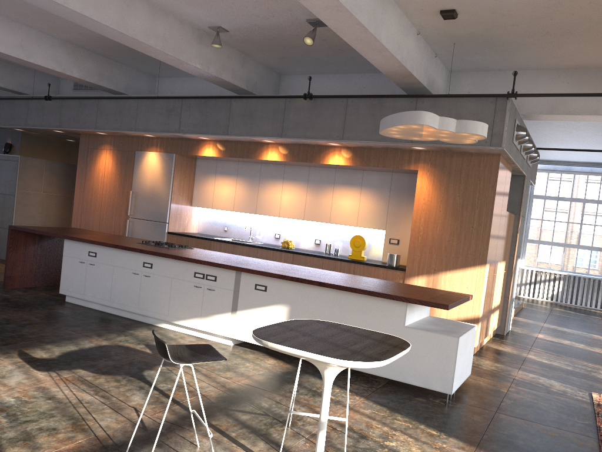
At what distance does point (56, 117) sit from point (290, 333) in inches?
356

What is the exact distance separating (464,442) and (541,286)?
38.9ft

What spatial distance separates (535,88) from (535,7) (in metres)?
2.07

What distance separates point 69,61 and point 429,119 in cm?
649

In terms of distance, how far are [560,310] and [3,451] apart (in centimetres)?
1264

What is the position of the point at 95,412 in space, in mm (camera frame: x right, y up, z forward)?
(-1686, -1299, 3858)

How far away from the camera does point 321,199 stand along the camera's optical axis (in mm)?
8564

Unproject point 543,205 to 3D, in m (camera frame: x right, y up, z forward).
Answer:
(6.40, 0.94, 15.11)

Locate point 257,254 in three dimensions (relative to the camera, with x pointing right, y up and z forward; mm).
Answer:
(-1062, -278, 8460)

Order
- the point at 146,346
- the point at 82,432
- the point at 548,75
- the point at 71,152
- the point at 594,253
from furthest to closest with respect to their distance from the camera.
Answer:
the point at 594,253 → the point at 71,152 → the point at 548,75 → the point at 146,346 → the point at 82,432

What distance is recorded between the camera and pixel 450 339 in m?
4.93

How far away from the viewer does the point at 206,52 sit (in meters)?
7.25

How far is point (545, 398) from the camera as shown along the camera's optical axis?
5535 mm

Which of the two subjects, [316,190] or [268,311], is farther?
[316,190]

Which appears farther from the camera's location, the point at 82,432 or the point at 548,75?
the point at 548,75

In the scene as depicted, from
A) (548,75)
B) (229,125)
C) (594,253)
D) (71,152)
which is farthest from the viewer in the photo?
(594,253)

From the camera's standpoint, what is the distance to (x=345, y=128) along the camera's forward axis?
725 centimetres

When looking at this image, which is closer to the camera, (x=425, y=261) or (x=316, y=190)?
(x=425, y=261)

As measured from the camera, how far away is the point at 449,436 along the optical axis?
13.8 feet

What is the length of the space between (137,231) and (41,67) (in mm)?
3086

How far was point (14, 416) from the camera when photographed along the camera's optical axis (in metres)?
3.65

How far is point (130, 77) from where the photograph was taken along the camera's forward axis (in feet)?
31.8

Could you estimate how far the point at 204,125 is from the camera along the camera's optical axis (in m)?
8.38
